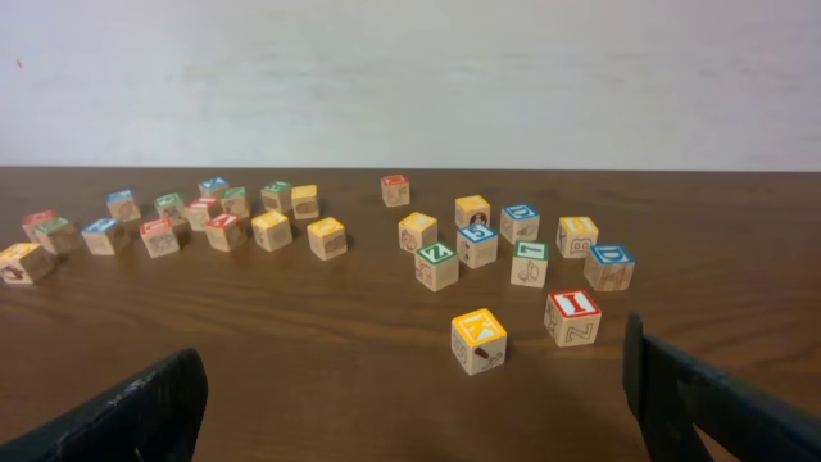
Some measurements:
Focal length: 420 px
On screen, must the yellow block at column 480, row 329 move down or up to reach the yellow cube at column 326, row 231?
Up

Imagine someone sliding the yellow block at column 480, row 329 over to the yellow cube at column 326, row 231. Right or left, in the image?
Left

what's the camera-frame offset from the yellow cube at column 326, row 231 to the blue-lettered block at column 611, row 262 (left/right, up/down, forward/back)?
25.8cm to the right / 2.6cm down / 6.6cm back

